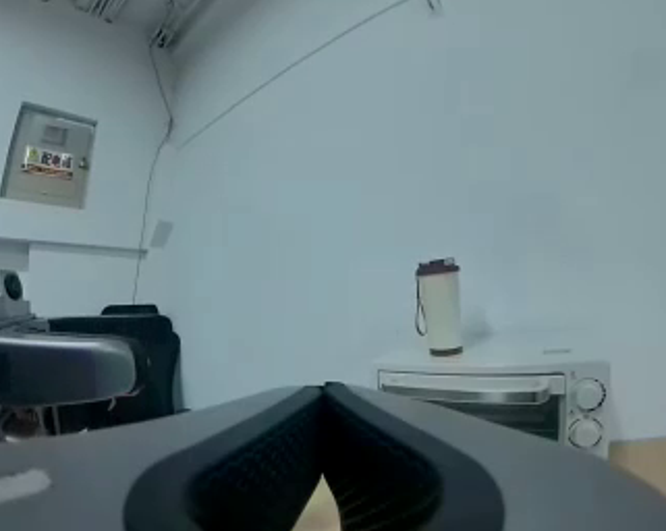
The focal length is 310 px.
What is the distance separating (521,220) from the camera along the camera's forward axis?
70.4cm

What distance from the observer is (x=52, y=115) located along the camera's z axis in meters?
1.318

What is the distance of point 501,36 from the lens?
0.701 meters

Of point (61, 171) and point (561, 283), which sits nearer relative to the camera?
point (561, 283)

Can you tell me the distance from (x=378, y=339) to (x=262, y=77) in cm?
127.3

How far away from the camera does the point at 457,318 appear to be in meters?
0.602

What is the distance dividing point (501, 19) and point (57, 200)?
2.157m

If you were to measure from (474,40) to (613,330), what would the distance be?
0.864 meters

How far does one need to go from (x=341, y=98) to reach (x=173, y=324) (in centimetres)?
155.4

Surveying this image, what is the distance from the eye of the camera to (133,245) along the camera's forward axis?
1.697 metres

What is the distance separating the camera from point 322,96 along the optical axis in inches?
43.01

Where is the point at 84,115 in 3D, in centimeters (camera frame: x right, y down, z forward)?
(-151.3, -88.3, 146.2)

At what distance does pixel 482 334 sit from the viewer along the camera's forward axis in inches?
29.28

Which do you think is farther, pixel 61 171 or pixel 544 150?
pixel 61 171

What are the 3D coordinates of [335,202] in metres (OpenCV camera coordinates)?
(0.007, -0.216, 1.051)

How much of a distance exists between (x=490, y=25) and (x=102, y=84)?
2166 millimetres

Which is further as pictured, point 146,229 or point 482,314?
point 146,229

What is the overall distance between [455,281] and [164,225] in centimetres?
176.0

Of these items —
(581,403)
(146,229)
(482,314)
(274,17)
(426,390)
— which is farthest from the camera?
(146,229)

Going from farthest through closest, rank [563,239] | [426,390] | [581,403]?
1. [563,239]
2. [426,390]
3. [581,403]

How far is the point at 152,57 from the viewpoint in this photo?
1.791 m

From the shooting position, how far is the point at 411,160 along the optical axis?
2.893 feet

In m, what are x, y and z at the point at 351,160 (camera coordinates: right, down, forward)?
(0.063, -0.351, 1.011)
